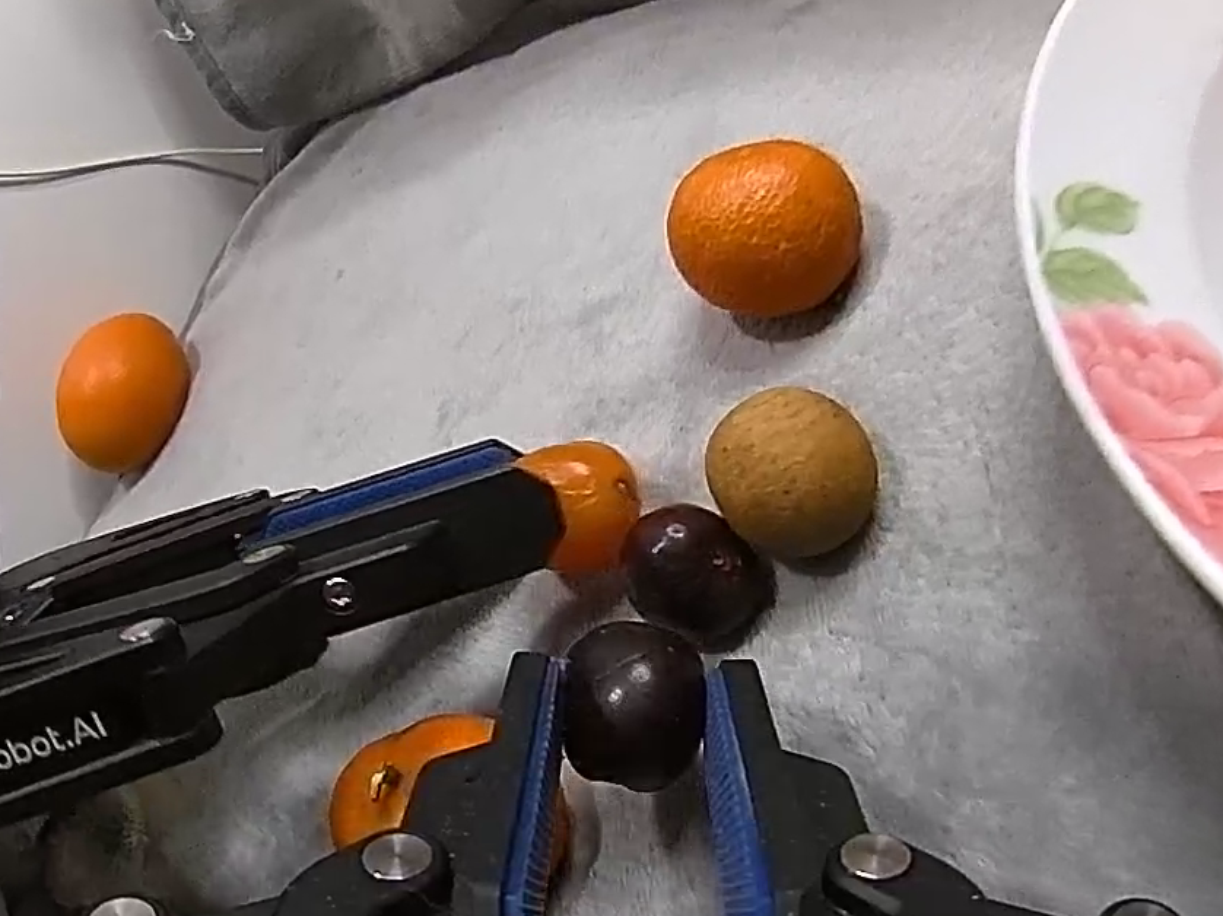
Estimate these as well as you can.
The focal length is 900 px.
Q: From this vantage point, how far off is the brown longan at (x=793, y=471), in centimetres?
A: Roughly 13.3 cm
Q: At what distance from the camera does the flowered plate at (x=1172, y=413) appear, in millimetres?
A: Roughly 93 mm
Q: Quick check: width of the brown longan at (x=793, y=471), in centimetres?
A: Roughly 2.6 cm
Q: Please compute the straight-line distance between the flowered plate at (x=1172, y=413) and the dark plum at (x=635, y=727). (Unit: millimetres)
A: Roughly 82 mm
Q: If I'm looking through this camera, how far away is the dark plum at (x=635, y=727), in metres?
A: Roughly 0.121 m
